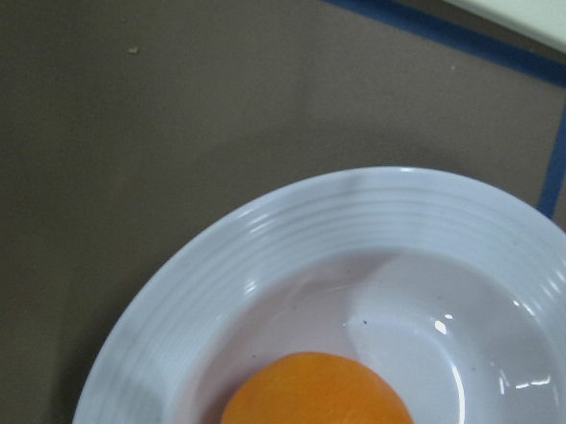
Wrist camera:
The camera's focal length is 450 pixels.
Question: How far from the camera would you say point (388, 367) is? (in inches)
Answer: 7.4 inches

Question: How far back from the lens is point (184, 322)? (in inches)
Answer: 5.8 inches

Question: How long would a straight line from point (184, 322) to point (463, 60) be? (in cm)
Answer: 15.6 centimetres

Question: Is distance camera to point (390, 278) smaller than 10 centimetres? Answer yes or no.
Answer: no

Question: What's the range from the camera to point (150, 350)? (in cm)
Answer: 14.4 centimetres

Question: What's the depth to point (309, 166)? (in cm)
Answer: 18.4 centimetres

